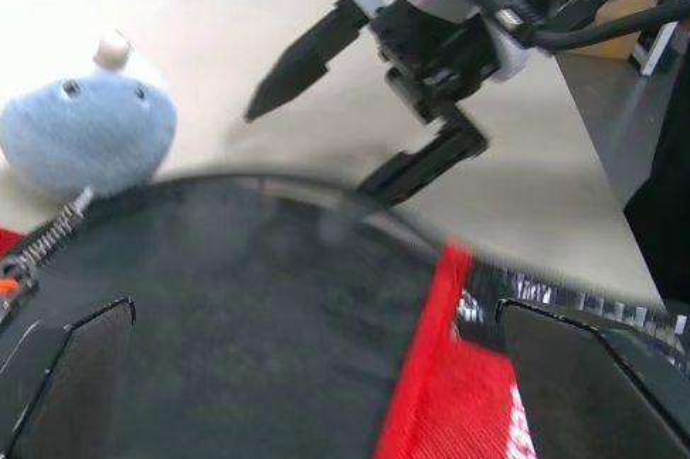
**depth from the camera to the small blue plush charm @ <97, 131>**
about 240 mm

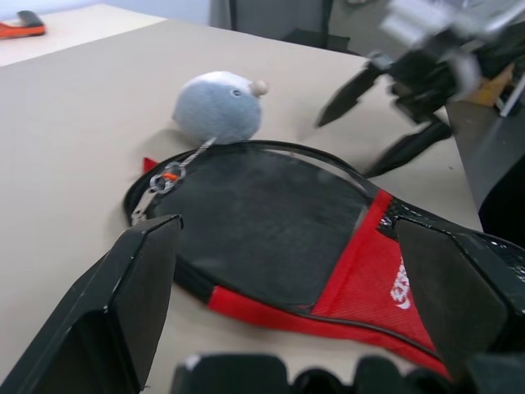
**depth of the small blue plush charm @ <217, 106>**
about 275 mm

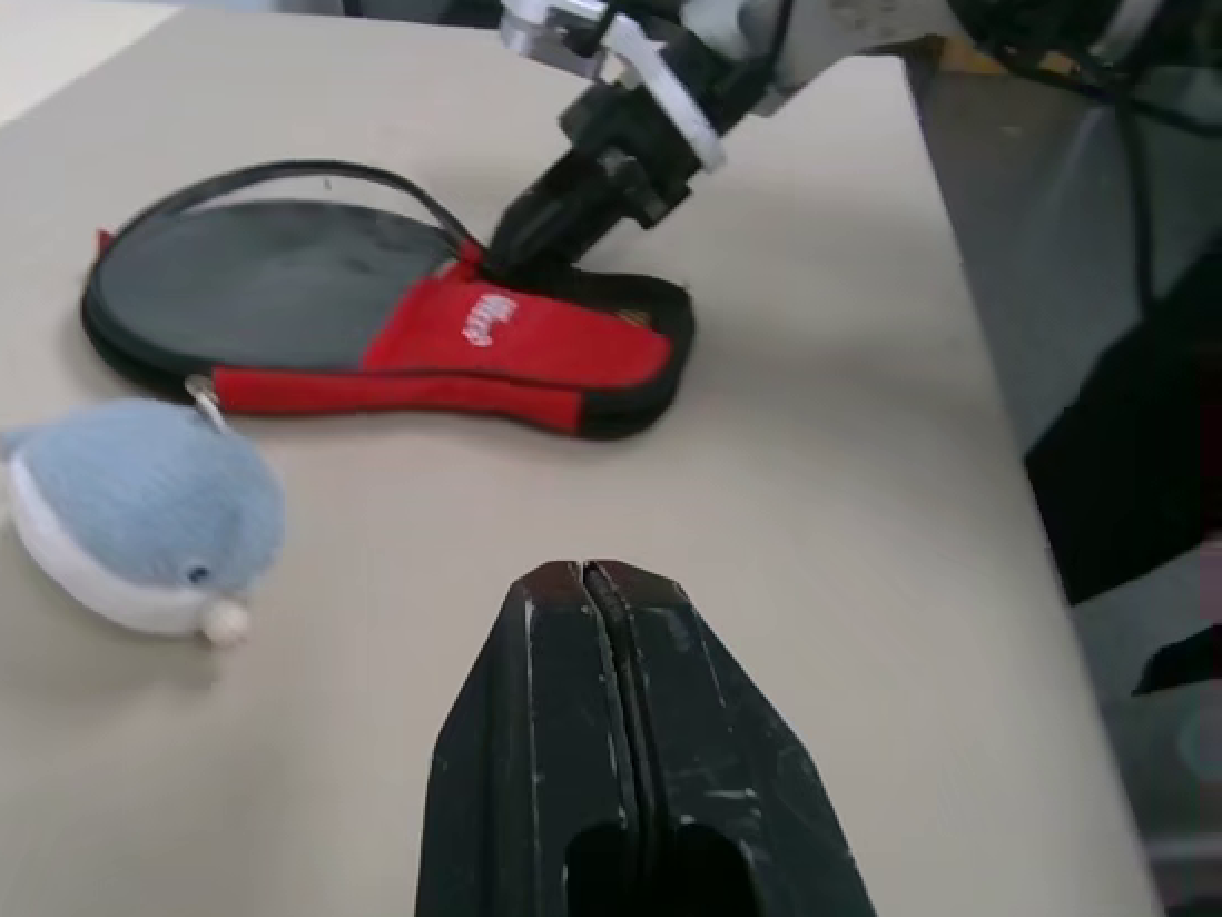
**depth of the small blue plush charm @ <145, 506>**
about 227 mm

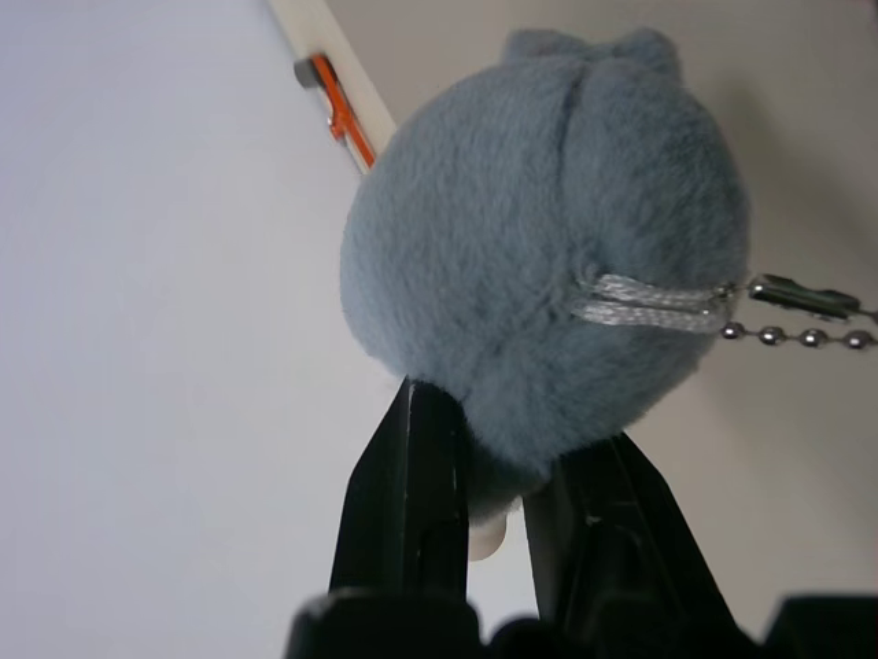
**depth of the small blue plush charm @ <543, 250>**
about 67 mm

